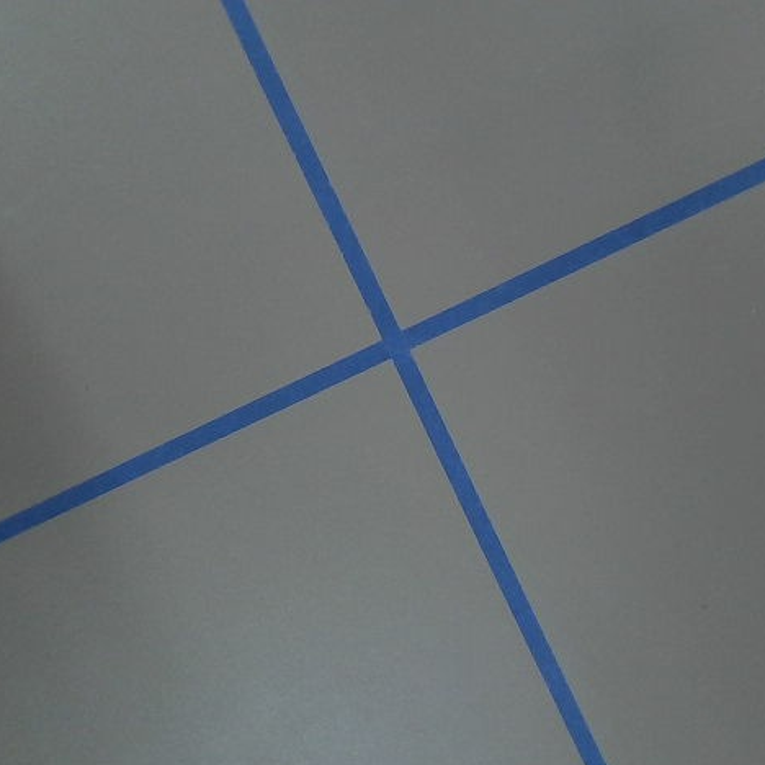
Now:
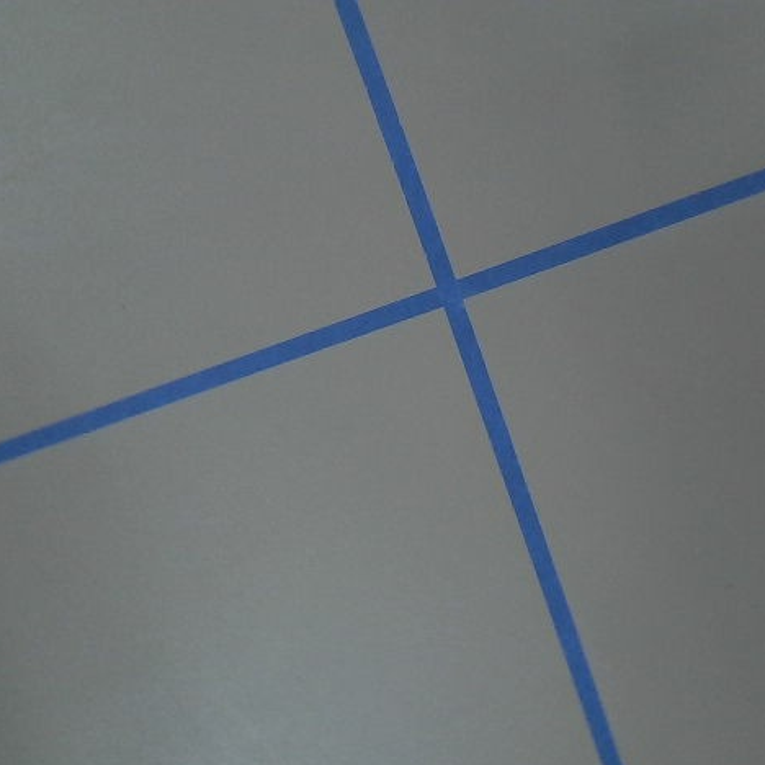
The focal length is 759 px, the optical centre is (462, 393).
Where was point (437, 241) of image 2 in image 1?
[378, 295]
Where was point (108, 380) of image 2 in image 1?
[79, 459]
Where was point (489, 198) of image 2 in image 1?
[425, 249]
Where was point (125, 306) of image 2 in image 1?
[87, 388]
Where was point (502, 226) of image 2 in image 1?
[440, 274]
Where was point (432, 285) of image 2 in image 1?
[378, 339]
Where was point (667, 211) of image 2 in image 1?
[601, 243]
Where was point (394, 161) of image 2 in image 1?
[329, 222]
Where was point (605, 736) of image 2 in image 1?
[594, 761]
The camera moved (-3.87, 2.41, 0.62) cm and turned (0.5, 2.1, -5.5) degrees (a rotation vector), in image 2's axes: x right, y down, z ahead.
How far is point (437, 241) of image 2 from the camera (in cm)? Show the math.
Match in image 1: (378, 295)
Lens distortion: small
With the camera's turn undone = (378, 295) rotated by (-0.5, -2.1, 5.5) degrees = (359, 292)
Disparity in x = 359 - 437 = -78 px
Pixels from centre = 359 - 462 = -103 px
Depth = (focal length · move right - pixels from centre · move ahead) / disparity = (759 · (-3.87) - (-103) · 0.62) / (-78) = (-2937.33 - (-63.86)) / (-78) = -2873.47 / (-78) = 36.8 cm
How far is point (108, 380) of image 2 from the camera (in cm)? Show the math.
Match in image 1: (79, 459)
Lens distortion: small
With the camera's turn undone = (79, 459) rotated by (-0.5, -2.1, 5.5) degrees = (38, 428)
Disparity in x = 38 - 108 = -70 px
Pixels from centre = 38 - 462 = -424 px
Depth = (focal length · move right - pixels from centre · move ahead) / disparity = (759 · (-3.87) - (-424) · 0.62) / (-70) = (-2937.33 - (-262.88)) / (-70) = -2674.45 / (-70) = 38.2 cm
